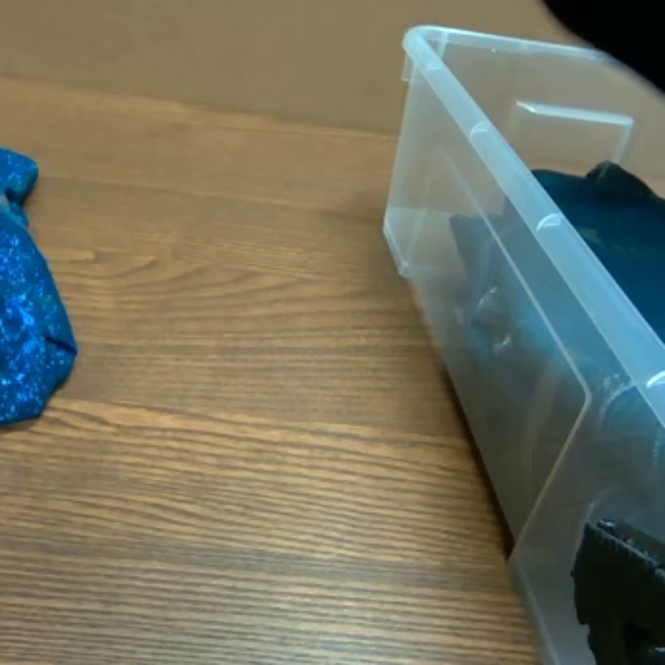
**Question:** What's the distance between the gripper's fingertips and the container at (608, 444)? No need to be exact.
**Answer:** 149mm

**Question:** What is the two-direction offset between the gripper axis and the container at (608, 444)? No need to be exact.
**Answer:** right: 104mm; down: 53mm

